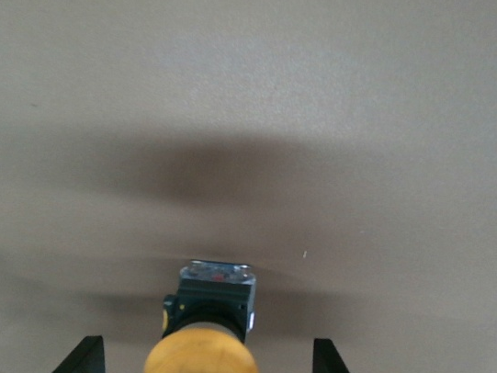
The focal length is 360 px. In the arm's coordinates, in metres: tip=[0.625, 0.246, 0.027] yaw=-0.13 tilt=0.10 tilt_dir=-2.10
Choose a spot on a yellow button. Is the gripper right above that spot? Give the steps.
Yellow button: pixel (199, 370)
Where the gripper would land: (212, 347)
Error right in the picture: about 0.001 m
Error up in the picture: about 0.021 m (measured parallel to the ground, though from here the point appears below the landing spot)
Picture right, in the arm's axes = (cos(yaw), sin(yaw)) = (cos(-0.13), sin(-0.13)) = (0.992, -0.130)
Picture up, in the arm's axes = (-sin(yaw), cos(yaw)) = (0.130, 0.992)
Move = error right * picture right + error up * picture up = 0.001 * (0.992, -0.130) + 0.021 * (0.130, 0.992) = (0.004, 0.021) m
New position = tip + move = (0.625, 0.246) + (0.004, 0.021) = (0.629, 0.267) m
Distance to move = sqrt(0.004^2 + 0.021^2) = 0.021 m
Lined up (within 0.02 m)? 0.021 >= 0.02, so no
